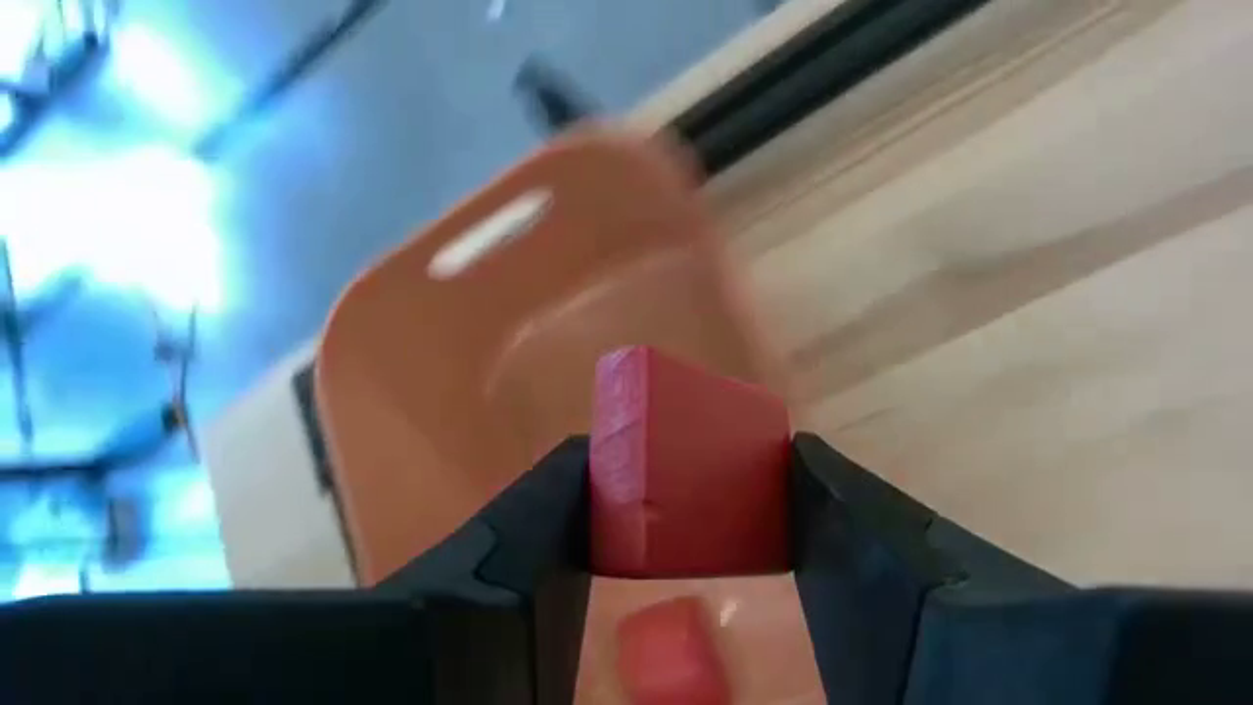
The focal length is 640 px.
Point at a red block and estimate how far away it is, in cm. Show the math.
Position in the image: (690, 427)
Opposite edges: (690, 367), (690, 574)
Span in pixels = 574 - 367 = 207 px
Actual span ≈ 2.8 cm
Distance = focal length · actual span / span in pixels = 640 · 2.8 / 207 = 8.7 cm
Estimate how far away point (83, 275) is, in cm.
207.6
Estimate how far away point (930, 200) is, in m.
0.213
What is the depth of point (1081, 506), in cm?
18.9
